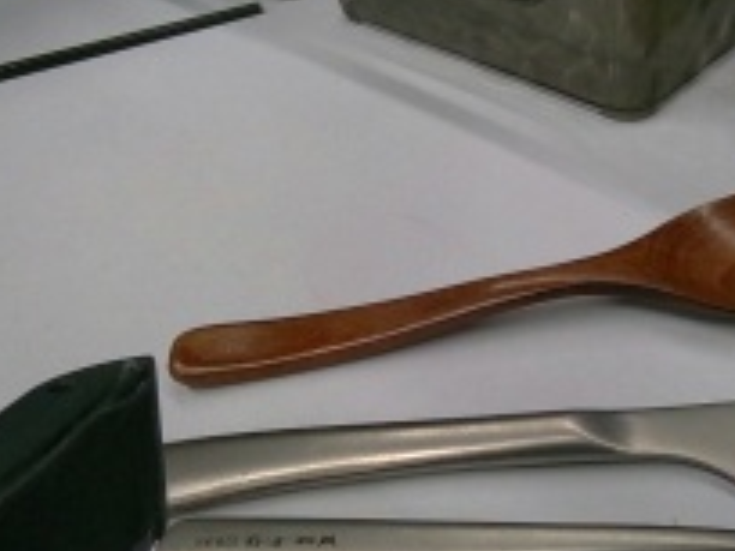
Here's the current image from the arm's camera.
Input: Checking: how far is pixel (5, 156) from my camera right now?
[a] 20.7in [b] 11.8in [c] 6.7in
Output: [b] 11.8in
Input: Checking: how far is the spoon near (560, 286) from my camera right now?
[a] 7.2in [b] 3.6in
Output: [a] 7.2in
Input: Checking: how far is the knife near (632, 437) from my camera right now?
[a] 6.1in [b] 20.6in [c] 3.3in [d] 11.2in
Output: [a] 6.1in
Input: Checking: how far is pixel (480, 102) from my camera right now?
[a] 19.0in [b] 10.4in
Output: [b] 10.4in
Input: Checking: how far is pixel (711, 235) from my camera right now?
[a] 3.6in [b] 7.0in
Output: [b] 7.0in
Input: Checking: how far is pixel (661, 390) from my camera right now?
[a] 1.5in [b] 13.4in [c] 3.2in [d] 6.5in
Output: [d] 6.5in
